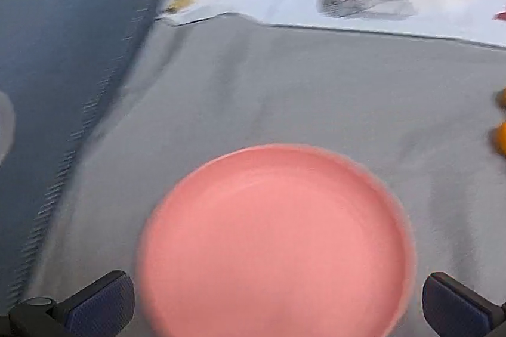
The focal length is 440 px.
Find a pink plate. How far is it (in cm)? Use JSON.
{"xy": [278, 258], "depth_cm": 33.4}
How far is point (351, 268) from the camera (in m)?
0.323
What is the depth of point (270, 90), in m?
0.459
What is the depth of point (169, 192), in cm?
37.7
